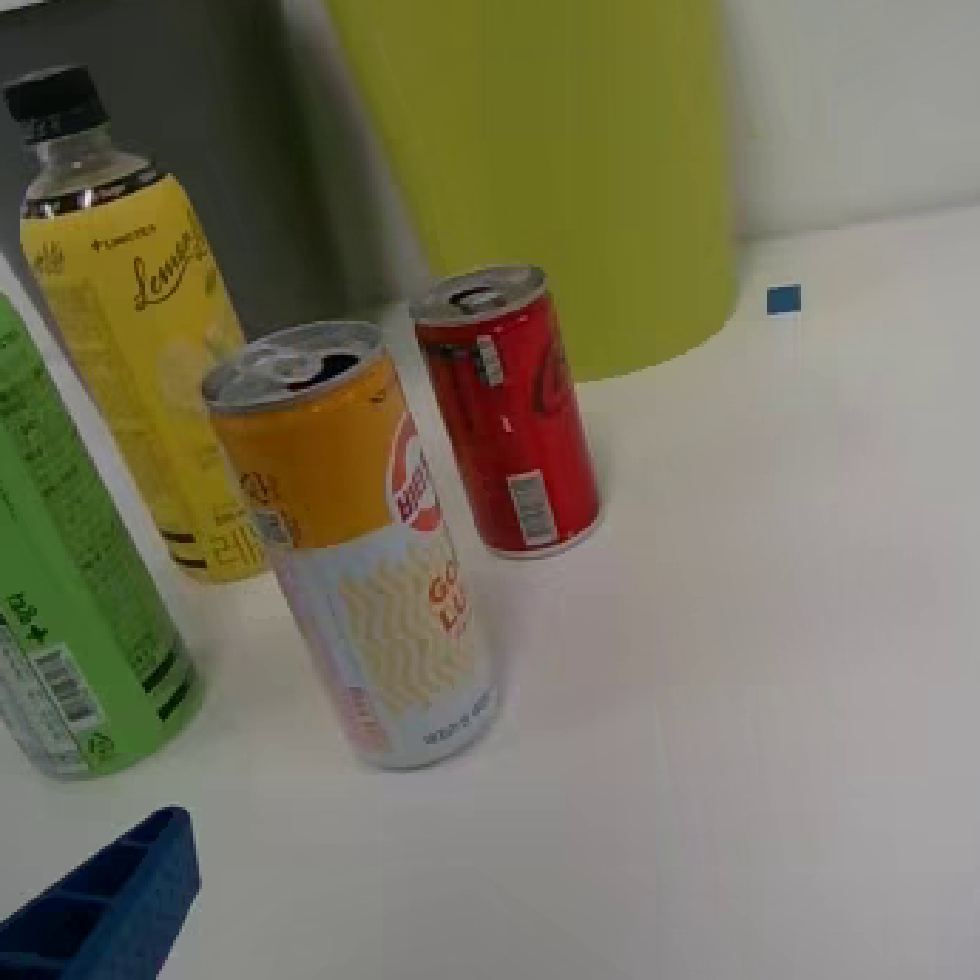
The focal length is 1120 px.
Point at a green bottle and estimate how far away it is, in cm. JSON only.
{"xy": [26, 546], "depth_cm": 33.8}
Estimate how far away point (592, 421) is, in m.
0.54
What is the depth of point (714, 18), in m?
0.53
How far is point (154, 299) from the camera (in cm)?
41.4
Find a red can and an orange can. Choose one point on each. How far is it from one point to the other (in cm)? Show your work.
Red can: at (512, 410), depth: about 40.9 cm
Orange can: at (362, 546), depth: about 31.0 cm
Gap in the image plane: about 5.7 cm
Depth gap = 40.9 - 31.0 = 9.9 cm
Straight-line distance = sqrt(gap in the image plane^2 + depth gap^2) = sqrt(5.7^2 + 9.9^2) = 11.4 cm
